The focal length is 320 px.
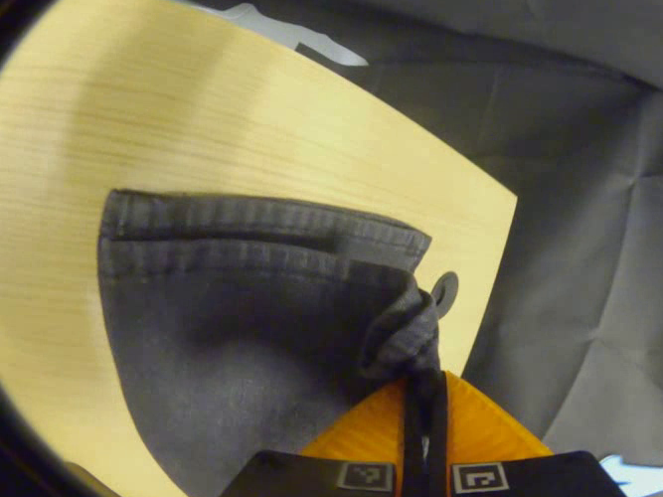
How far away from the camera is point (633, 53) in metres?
0.33

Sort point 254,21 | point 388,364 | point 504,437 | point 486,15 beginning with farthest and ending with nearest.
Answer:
point 254,21, point 486,15, point 388,364, point 504,437

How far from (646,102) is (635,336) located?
67.6cm

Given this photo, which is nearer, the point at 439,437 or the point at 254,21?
the point at 439,437

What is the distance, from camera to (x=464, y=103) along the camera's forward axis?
0.77m

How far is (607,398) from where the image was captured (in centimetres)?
38.7

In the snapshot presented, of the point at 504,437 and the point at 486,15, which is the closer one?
the point at 504,437

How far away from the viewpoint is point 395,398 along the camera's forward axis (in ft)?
0.38

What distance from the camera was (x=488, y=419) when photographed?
0.09 meters

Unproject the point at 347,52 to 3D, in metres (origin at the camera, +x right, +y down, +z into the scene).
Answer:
(-0.002, -0.848, 1.018)

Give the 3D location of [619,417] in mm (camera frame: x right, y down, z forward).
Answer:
(532, 422, 354)

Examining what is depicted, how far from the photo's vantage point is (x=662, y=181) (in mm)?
387

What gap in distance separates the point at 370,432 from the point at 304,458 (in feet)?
0.10

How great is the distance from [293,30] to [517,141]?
903mm

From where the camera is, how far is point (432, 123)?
0.83 m

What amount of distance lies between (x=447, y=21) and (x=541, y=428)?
1142 mm

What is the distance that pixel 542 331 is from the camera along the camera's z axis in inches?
20.10
